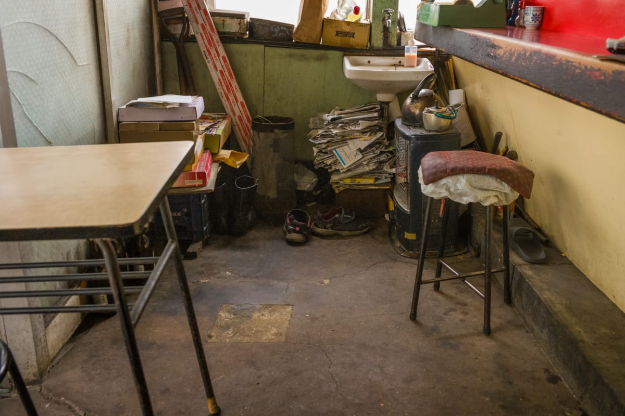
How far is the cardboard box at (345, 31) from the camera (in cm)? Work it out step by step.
Opposite edges: (321, 31), (369, 37)
Real span ≈ 35.6 cm
Span in the image = √((369 - 321)² + (37 - 31)²) = 48 px
Focal length ≈ 530 px
Depth = focal length · real span / span in the image = 530 · 35.6 / 48 = 393.1 cm
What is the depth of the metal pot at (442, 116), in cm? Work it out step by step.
Opposite edges: (422, 119), (456, 116)
Real span ≈ 19.4 cm
Span in the image = √((456 - 422)² + (119 - 116)²) = 34 px
Depth = focal length · real span / span in the image = 530 · 19.4 / 34 = 302.4 cm
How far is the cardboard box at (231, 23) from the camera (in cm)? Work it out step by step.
Opposite edges: (210, 15), (249, 18)
Real span ≈ 28.4 cm
Span in the image = √((249 - 210)² + (18 - 15)²) = 39 px
Depth = focal length · real span / span in the image = 530 · 28.4 / 39 = 385.9 cm
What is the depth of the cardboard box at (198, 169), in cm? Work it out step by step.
Opposite edges: (172, 187), (210, 152)
Real span ≈ 30.8 cm
Span in the image = √((210 - 172)² + (187 - 152)²) = 52 px
Depth = focal length · real span / span in the image = 530 · 30.8 / 52 = 313.9 cm
